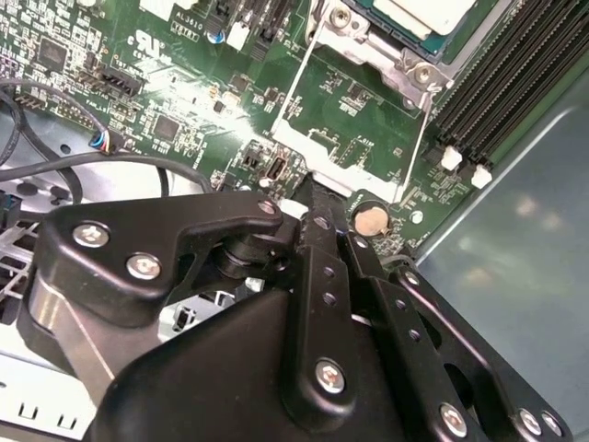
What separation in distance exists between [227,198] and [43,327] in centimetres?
5.6

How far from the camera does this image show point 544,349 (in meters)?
0.28

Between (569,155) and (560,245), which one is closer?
(569,155)

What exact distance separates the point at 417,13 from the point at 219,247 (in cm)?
12.7

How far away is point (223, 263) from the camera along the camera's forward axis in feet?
0.36

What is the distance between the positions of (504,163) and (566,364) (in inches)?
7.79

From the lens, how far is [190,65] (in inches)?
6.72

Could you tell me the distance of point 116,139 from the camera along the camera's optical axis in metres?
0.19

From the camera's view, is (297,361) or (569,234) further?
(569,234)

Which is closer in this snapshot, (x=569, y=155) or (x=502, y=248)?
(x=569, y=155)

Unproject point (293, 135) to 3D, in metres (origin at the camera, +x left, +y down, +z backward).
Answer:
(0.000, -0.043, -0.188)

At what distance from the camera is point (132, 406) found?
0.162 feet

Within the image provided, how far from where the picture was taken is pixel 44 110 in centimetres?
18.2

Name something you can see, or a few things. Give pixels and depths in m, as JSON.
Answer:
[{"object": "cpu cover", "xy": [323, 159], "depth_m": 0.195}]

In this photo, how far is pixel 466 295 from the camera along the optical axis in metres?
0.24

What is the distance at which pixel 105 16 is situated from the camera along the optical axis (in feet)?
0.52

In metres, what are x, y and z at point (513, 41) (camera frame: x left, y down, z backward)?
(-0.100, -0.080, -0.163)

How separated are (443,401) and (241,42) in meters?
0.14
